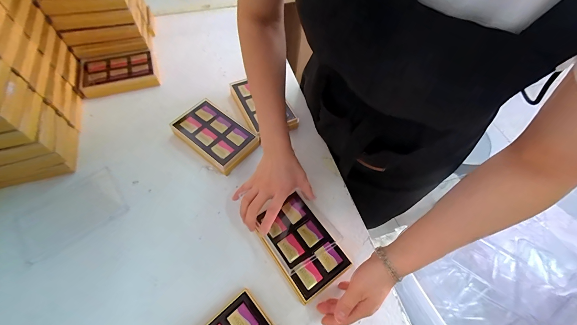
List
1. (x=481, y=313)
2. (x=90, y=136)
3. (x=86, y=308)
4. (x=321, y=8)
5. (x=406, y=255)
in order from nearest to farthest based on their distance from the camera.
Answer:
(x=321, y=8), (x=406, y=255), (x=86, y=308), (x=90, y=136), (x=481, y=313)

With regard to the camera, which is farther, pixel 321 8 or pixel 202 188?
pixel 202 188

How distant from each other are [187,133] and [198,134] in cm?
3.5

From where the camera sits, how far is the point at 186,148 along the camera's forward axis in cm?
57.6

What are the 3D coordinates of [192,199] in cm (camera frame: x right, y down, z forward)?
(-19.6, 7.5, 52.7)

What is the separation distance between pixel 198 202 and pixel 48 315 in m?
0.278

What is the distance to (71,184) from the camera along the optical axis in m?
0.512

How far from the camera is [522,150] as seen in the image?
29.0 cm

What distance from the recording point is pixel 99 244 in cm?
46.6

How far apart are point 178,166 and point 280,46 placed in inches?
13.23

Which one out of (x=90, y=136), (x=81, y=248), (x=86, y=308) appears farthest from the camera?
(x=90, y=136)

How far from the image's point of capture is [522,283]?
2.264 feet

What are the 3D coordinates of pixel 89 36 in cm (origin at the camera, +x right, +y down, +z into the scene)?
(-48.1, -30.5, 62.7)

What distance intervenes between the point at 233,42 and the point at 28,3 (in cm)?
43.9

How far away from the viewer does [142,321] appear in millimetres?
412

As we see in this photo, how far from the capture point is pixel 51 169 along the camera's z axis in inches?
20.08

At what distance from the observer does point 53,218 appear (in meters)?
0.470

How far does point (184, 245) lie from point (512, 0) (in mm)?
521

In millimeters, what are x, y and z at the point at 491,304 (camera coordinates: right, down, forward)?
(529, 370, 676)

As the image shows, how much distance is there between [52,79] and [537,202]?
854 mm

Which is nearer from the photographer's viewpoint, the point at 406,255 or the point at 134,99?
the point at 406,255

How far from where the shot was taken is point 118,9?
599 mm

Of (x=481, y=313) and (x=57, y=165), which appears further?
(x=481, y=313)
